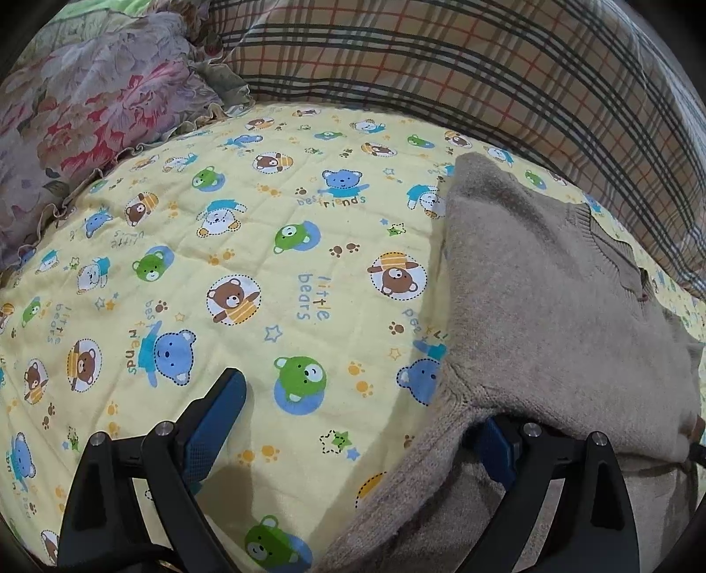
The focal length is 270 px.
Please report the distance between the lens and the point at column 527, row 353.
10.0cm

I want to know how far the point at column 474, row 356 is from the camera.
10.2cm

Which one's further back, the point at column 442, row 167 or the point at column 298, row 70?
The point at column 298, row 70

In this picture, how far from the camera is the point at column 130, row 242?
15.1cm

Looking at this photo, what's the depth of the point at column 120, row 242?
15.0cm

